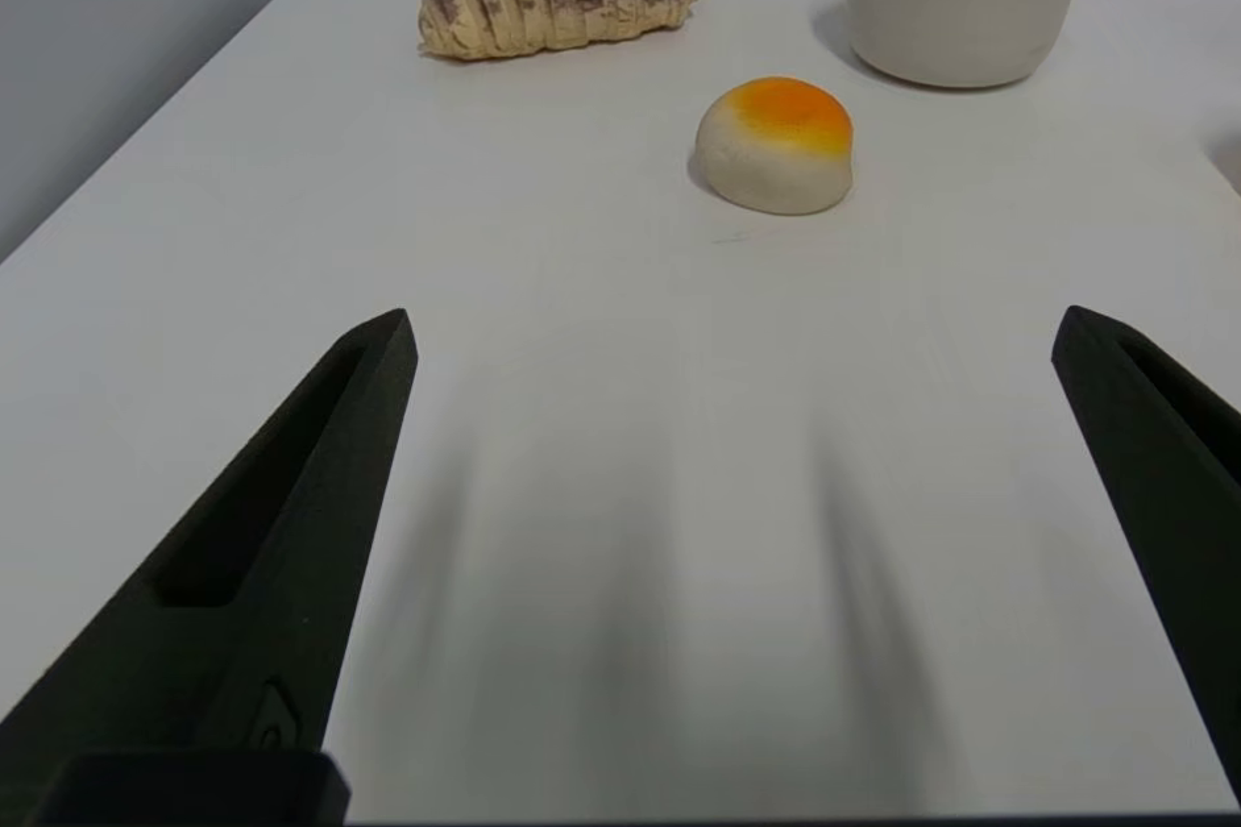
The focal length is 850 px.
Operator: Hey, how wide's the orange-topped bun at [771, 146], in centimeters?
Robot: 6.1
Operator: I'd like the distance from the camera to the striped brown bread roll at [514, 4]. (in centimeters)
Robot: 44.1
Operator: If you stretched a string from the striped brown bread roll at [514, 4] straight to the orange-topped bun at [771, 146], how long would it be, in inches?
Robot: 7.9
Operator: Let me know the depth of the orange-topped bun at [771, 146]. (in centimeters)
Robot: 32.1
